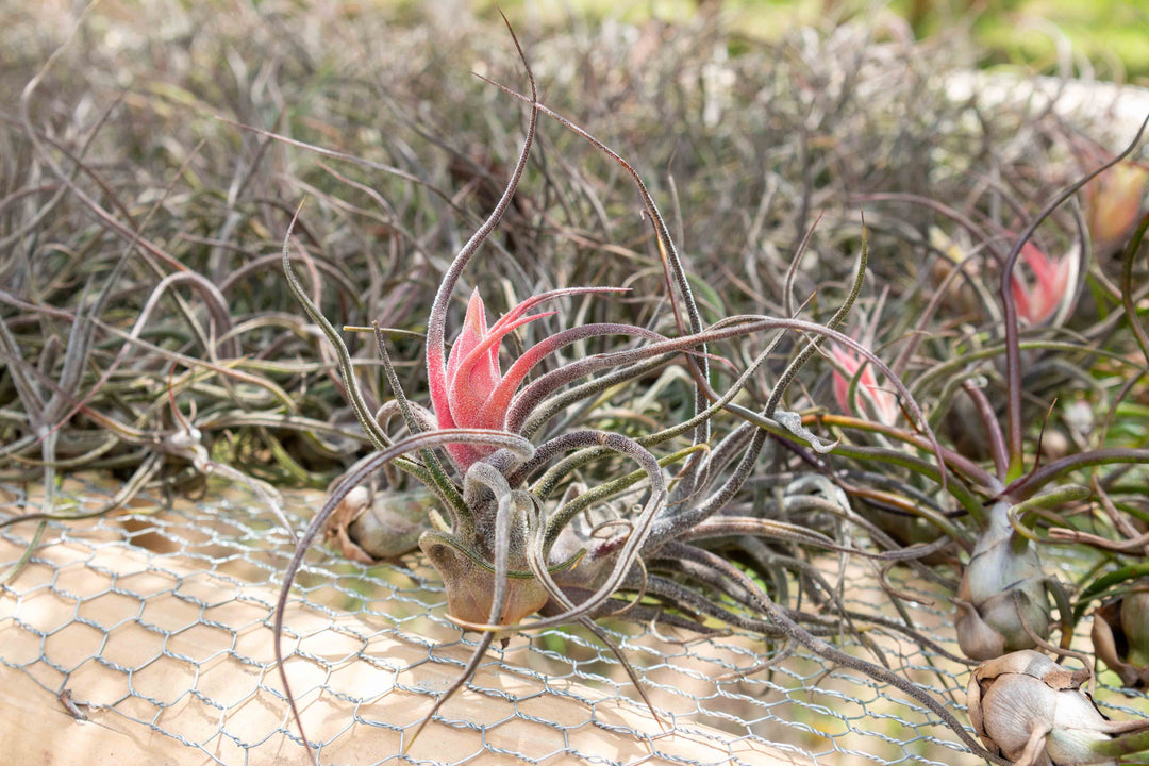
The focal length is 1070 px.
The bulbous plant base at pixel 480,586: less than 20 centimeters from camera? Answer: no
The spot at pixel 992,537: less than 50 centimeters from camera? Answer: yes
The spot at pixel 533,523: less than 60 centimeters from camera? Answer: yes
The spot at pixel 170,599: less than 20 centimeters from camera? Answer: no
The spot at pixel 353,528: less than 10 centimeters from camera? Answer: no
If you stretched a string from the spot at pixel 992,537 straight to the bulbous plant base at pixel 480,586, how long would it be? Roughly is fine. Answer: about 15 centimeters
